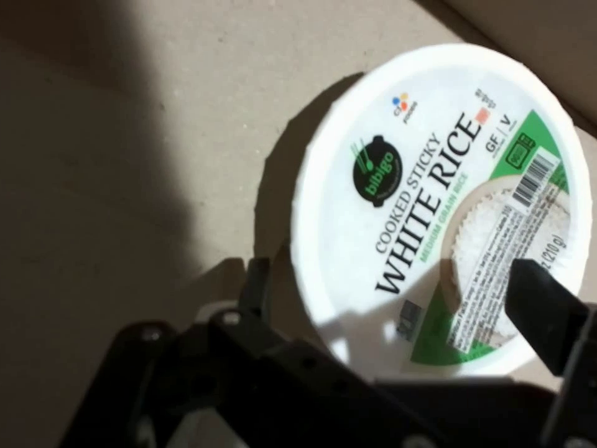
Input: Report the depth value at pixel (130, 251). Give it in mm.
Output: 159 mm
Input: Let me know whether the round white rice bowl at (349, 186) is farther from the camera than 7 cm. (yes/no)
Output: yes
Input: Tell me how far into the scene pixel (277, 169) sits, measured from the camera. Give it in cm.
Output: 17.8 cm
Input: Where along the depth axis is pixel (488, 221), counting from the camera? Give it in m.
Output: 0.188 m
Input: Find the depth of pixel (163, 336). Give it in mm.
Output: 108 mm
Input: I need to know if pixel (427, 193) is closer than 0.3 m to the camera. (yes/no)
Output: yes
